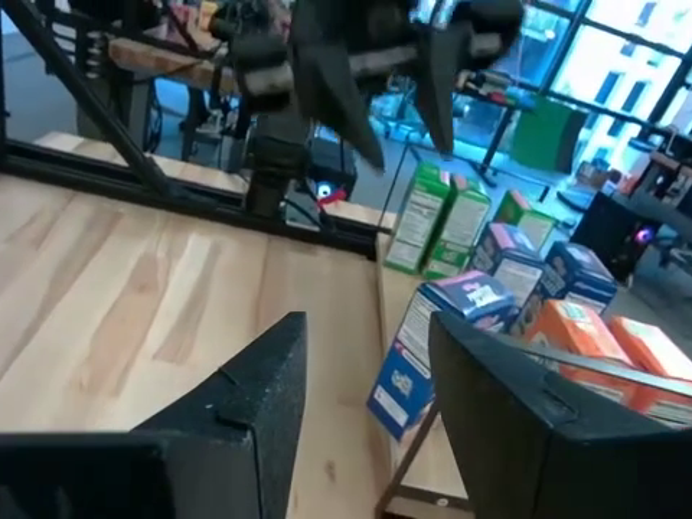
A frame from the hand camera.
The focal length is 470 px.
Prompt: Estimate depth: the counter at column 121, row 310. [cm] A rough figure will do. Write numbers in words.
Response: Forty-five centimetres

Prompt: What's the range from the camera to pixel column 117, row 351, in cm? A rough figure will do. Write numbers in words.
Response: Forty-one centimetres

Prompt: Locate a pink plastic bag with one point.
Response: No pink plastic bag visible

